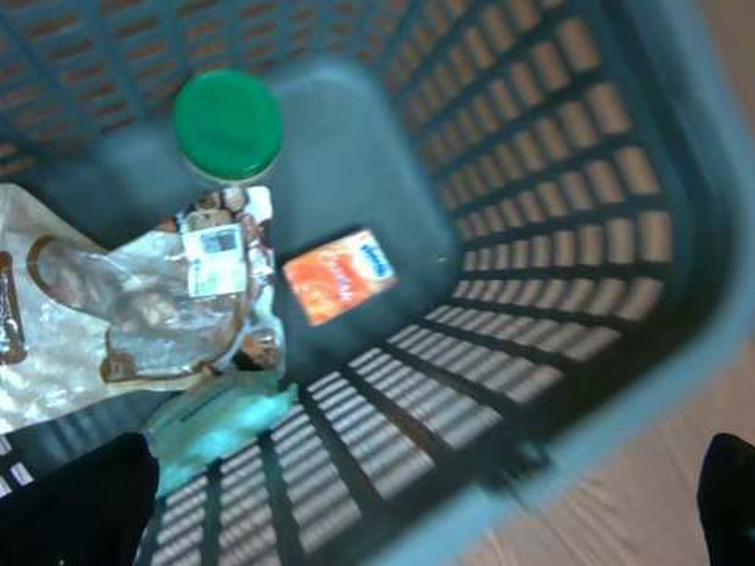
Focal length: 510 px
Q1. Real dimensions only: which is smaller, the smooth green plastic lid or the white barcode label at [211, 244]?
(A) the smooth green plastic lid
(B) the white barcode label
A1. B

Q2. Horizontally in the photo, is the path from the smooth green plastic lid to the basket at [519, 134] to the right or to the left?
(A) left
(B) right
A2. B

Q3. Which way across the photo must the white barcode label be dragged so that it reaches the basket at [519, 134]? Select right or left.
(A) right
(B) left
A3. A

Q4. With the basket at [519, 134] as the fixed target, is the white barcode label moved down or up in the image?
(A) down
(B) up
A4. B

